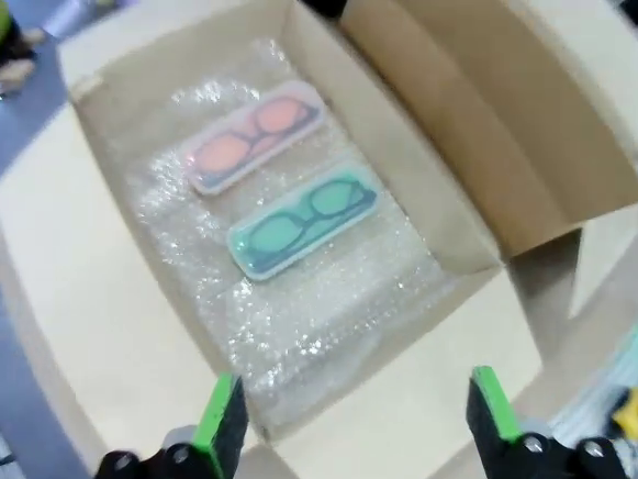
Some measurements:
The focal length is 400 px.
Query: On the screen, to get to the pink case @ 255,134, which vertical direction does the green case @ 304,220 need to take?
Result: up
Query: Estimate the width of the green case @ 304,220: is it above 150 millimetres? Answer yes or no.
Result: no
